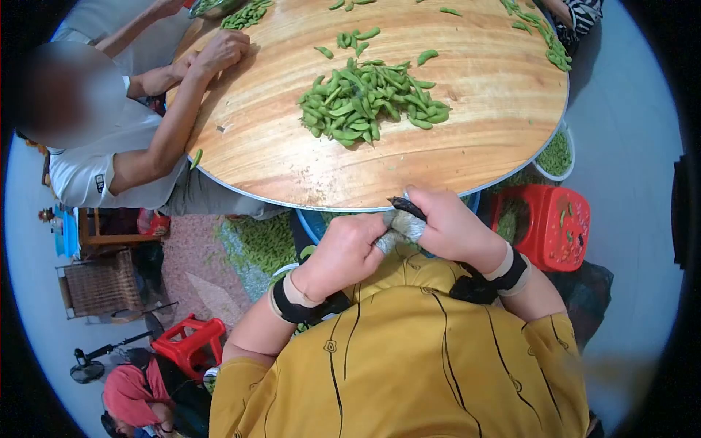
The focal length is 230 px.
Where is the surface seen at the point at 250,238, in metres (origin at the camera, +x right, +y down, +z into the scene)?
(-0.545, 0.144, 1.183)

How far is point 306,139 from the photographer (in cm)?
34.1

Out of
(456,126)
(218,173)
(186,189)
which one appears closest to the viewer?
(456,126)

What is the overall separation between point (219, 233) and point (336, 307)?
125.2 cm

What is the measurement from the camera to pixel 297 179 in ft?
1.115

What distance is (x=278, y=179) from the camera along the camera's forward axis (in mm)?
345

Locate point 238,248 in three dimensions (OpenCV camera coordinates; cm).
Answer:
(-65.5, 21.5, 123.1)

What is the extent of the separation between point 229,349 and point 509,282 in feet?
1.292

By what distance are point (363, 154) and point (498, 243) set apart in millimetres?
222

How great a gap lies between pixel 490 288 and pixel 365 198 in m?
0.211

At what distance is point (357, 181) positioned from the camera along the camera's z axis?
32.5cm

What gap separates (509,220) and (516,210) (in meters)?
0.079

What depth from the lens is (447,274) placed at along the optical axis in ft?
1.026

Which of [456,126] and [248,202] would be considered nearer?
[456,126]

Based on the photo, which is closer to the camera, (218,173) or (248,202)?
(218,173)

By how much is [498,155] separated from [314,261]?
12.54 inches

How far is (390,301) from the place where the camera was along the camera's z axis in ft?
0.830

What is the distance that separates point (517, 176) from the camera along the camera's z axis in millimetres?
855

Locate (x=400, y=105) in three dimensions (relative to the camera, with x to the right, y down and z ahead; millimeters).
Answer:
(80, -163, 309)

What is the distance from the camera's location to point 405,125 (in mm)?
316

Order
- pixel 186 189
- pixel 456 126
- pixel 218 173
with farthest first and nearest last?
pixel 186 189 → pixel 218 173 → pixel 456 126

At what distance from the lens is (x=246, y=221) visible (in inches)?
47.36
